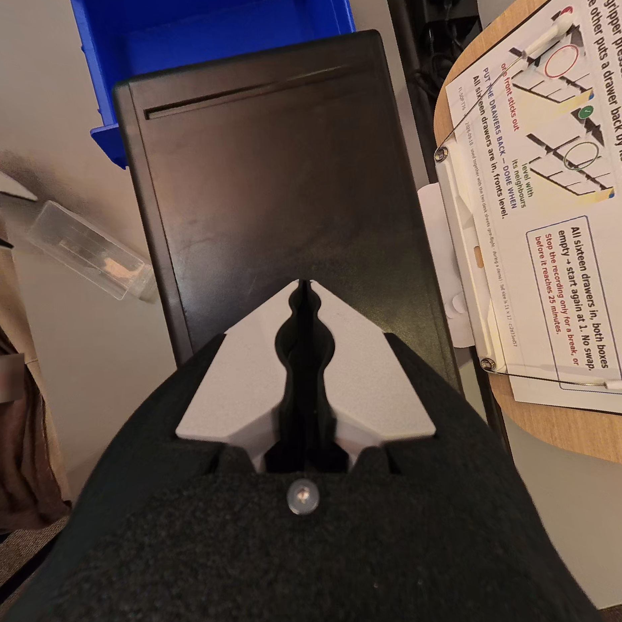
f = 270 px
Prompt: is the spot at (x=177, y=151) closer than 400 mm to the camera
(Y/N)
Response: Y

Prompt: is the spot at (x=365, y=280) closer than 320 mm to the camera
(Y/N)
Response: Y

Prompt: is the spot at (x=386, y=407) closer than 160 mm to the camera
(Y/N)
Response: Y

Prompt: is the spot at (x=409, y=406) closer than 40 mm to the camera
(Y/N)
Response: N

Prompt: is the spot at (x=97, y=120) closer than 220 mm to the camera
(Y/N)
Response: N

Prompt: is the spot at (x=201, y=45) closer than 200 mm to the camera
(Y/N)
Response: N

